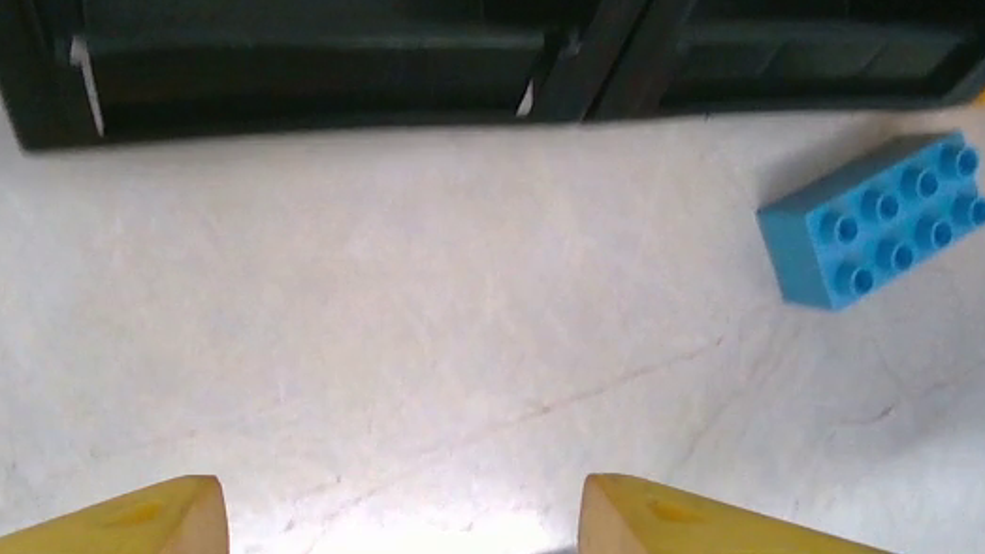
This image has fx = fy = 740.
(1) Suppose I mirror this picture across its horizontal axis. Would the black bin at x=275, y=83 then appear on the right or left?
A. right B. left
Solution: B
(2) If the camera panned left, would the long blue lego at x=878, y=225's distance from the centre of the view grow?
A. no B. yes
Solution: B
